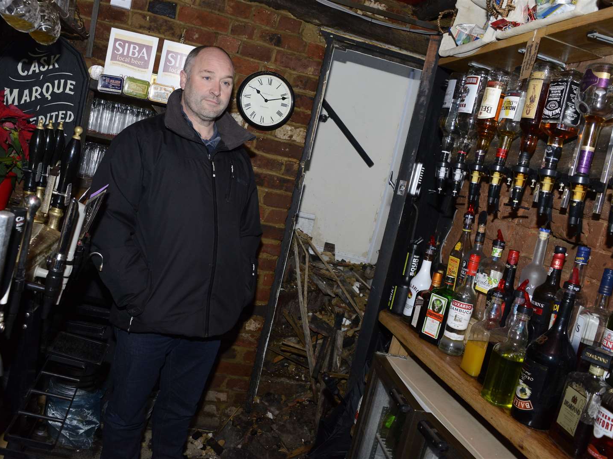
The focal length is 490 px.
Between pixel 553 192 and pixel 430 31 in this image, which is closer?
pixel 553 192

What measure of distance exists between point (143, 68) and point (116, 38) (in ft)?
0.67

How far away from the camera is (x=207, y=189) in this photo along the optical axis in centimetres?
204

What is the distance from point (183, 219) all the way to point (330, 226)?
3031mm

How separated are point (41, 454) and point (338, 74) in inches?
149

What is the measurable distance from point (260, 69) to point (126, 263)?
146cm

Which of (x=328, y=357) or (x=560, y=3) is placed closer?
(x=560, y=3)

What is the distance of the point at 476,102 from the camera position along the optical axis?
76.9 inches

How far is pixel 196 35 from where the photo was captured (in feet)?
8.86

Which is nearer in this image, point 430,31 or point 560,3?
point 560,3

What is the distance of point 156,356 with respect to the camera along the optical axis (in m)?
2.06

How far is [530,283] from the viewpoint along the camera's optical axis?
69.8 inches

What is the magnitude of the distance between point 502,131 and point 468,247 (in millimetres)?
496

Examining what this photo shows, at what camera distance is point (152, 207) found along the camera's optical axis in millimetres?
1977

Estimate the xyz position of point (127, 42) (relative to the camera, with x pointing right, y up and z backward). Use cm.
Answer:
(-95, 100, -263)

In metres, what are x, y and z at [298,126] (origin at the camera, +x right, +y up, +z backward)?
(-0.05, 0.61, -2.93)

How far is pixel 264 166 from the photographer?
2.91 meters

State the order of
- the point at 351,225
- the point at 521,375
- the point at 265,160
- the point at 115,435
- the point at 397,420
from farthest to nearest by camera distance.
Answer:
the point at 351,225 > the point at 265,160 > the point at 115,435 > the point at 397,420 > the point at 521,375

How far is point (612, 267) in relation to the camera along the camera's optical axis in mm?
1578

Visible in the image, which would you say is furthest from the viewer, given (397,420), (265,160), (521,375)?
(265,160)

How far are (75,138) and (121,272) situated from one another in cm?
52

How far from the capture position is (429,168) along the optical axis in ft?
7.76

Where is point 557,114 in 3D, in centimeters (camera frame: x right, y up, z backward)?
(80, 37, -159)
